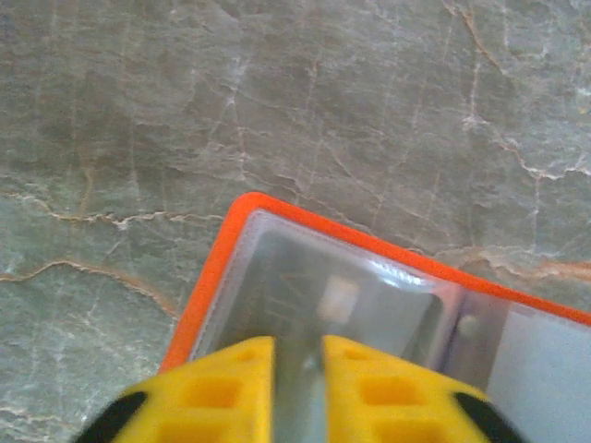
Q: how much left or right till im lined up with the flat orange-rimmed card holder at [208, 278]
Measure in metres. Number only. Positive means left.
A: 0.026
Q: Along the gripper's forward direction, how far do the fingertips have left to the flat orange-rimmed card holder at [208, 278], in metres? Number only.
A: 0.016
